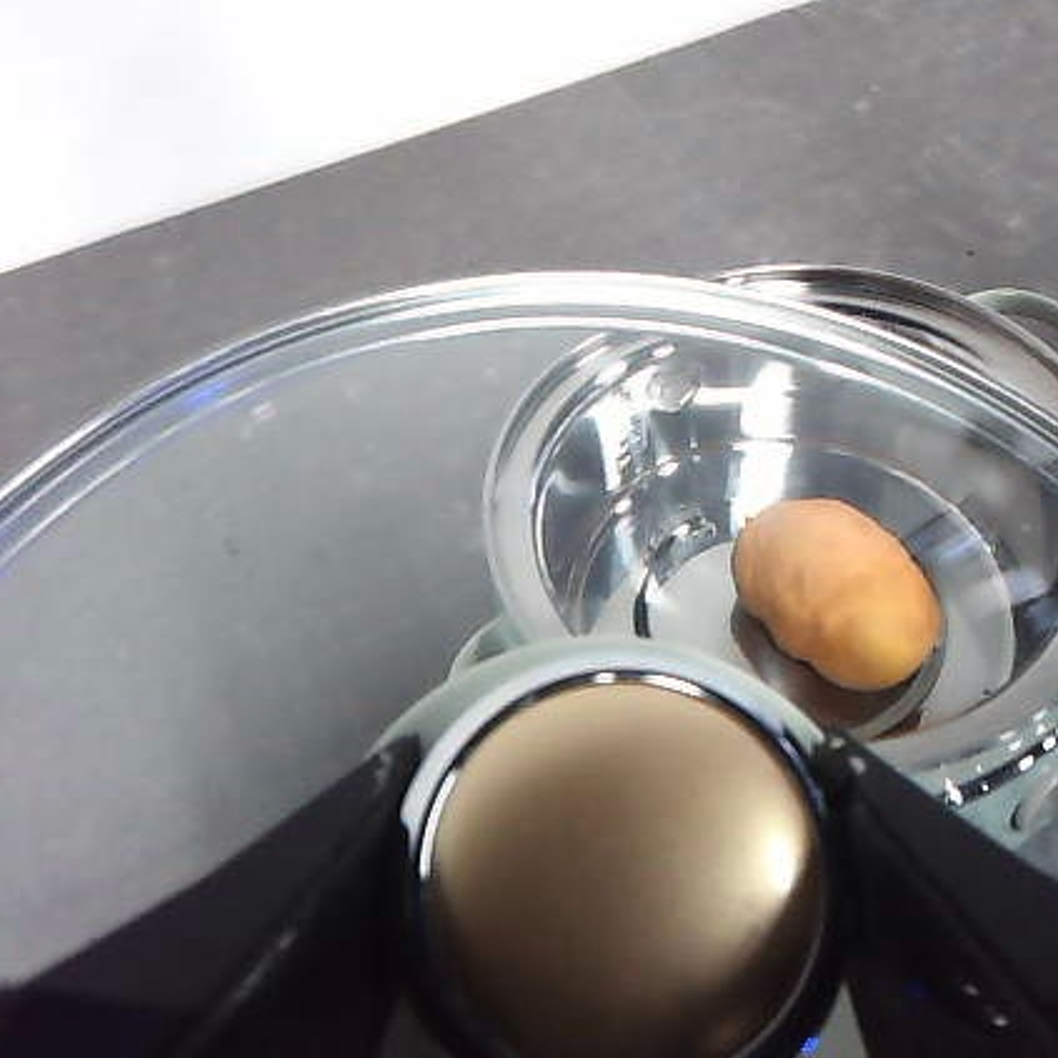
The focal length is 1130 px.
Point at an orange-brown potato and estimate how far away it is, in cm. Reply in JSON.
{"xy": [826, 576], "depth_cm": 44.1}
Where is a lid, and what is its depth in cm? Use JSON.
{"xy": [181, 624], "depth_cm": 56.8}
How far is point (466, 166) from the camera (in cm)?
77.4
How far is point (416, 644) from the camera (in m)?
0.549
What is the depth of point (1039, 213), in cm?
70.1
